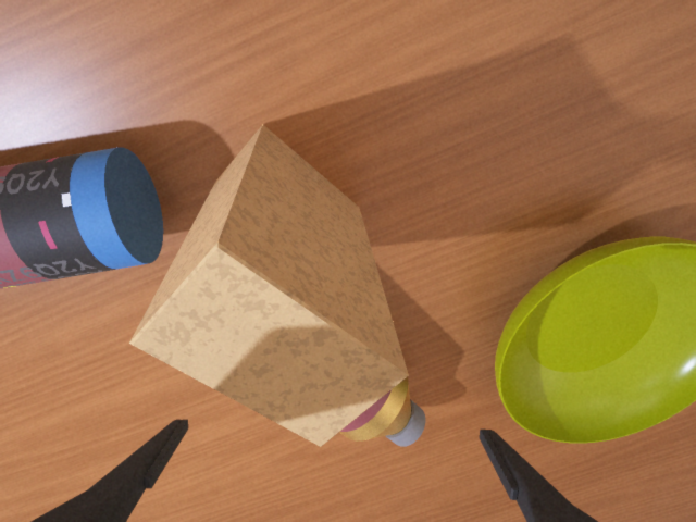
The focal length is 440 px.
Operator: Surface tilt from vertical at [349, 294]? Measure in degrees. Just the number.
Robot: 0
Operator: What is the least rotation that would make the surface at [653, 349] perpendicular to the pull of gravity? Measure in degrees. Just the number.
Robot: 29
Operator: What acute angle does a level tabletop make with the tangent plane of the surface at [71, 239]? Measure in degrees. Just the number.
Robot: 1
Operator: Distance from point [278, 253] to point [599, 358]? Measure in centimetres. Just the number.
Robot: 29
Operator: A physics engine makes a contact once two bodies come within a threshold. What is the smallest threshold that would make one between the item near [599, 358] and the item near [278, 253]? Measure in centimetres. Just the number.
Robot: 11
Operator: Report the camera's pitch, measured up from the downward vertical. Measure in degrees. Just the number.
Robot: 29
